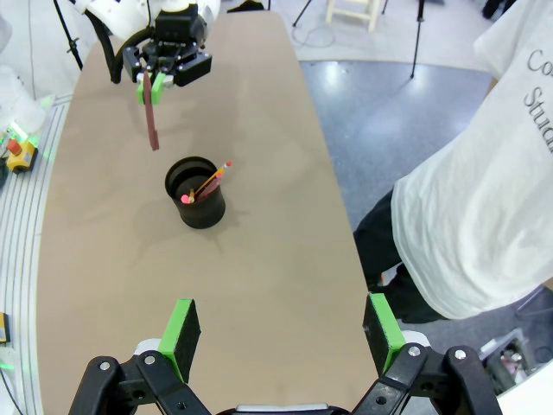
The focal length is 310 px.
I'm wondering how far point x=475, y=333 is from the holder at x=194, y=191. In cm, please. 156.1 cm
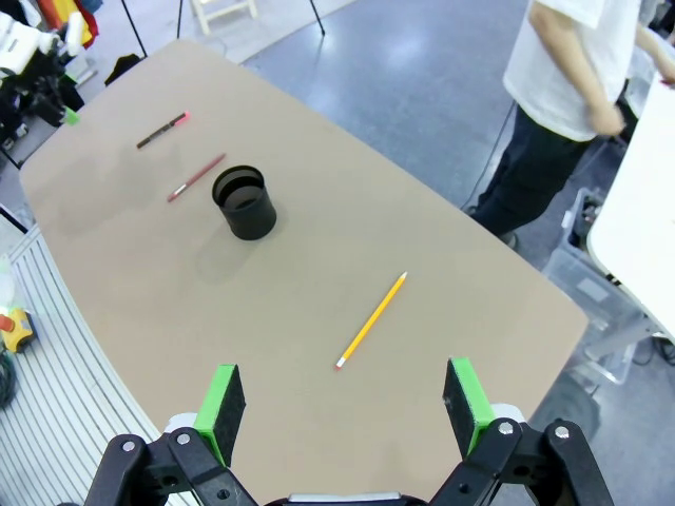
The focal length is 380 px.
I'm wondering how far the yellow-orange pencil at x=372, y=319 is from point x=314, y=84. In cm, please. 190.3 cm
